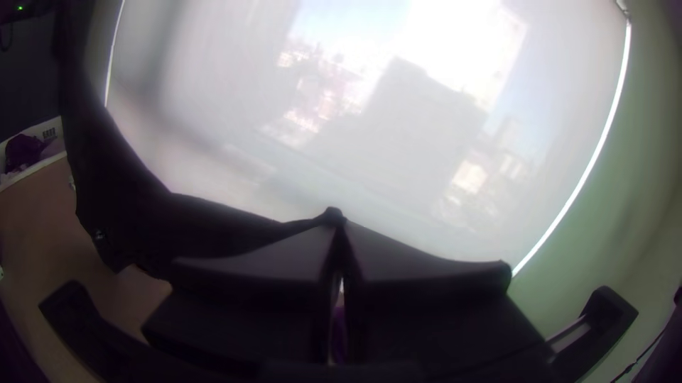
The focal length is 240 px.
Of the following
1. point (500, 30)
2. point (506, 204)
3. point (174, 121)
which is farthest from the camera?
point (174, 121)

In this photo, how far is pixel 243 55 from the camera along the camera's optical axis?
555 mm

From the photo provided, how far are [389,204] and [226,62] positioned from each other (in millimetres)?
576

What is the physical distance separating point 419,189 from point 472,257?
11.38 inches

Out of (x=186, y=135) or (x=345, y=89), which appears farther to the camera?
(x=186, y=135)

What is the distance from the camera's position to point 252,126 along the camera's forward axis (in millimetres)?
612

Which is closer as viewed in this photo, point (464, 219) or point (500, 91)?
point (500, 91)

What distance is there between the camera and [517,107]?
0.459 metres

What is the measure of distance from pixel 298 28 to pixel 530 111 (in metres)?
0.594

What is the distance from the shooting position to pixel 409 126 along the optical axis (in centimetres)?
53.4

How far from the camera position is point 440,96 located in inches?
19.59

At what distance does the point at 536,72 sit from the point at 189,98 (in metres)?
0.961

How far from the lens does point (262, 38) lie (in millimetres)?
531

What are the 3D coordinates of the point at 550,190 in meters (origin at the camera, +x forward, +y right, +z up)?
(0.492, 0.581, -0.078)

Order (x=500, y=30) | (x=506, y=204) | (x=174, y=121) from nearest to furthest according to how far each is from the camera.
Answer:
(x=500, y=30) → (x=506, y=204) → (x=174, y=121)

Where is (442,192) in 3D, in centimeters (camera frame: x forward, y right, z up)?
(56.6, 24.8, -7.4)

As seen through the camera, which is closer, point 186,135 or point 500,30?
point 500,30

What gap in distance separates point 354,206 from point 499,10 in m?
0.618

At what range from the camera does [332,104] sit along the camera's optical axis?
554 mm

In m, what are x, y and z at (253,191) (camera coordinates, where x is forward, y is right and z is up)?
(0.674, -0.257, -0.083)

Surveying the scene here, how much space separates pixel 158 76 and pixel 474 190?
1.037 meters

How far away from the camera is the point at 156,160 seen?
2.426ft

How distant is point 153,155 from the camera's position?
73.8 cm
